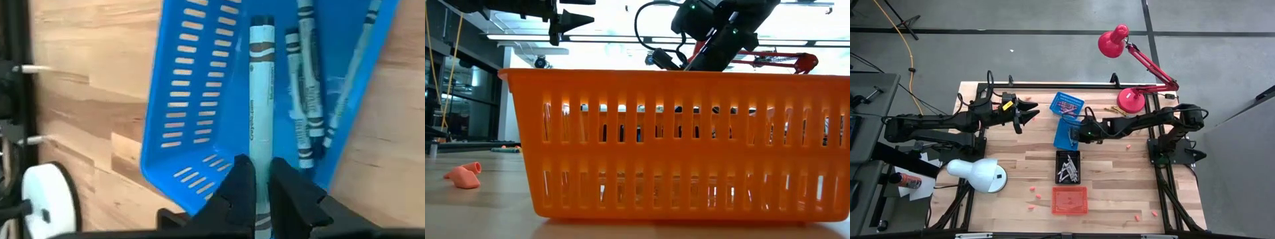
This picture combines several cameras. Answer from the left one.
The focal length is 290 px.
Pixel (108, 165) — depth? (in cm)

I'd estimate 33.8 cm.

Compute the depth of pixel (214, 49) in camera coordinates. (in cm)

It's about 18.6 cm away.

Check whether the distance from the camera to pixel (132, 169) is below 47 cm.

Yes

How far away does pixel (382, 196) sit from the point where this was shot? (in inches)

Roughly 5.7 in.

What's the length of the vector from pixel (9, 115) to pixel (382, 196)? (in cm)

The distance is about 49.5 cm.

